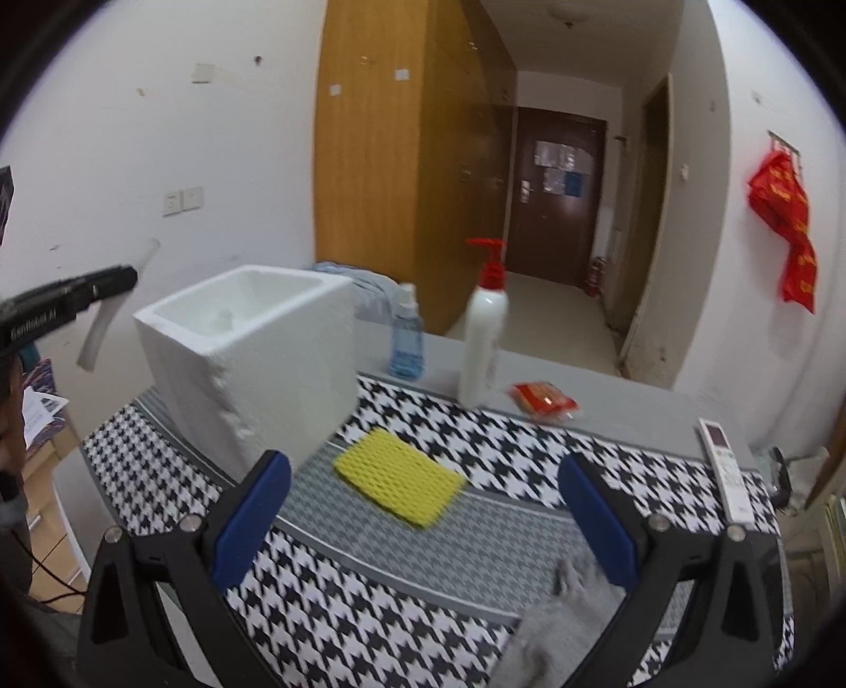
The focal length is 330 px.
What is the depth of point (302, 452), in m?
0.296
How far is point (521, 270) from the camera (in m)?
3.639
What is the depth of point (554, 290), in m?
3.250
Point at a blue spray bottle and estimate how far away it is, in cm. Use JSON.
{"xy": [406, 337], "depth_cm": 41.8}
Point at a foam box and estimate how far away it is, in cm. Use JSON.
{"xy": [251, 356], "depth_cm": 21.3}
